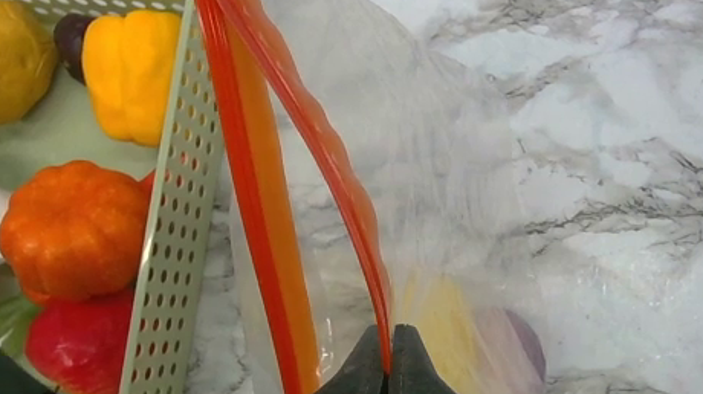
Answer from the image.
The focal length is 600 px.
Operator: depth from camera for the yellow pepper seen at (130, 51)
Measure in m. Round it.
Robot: Roughly 0.36 m
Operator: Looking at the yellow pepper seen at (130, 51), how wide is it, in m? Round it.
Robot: Roughly 0.06 m
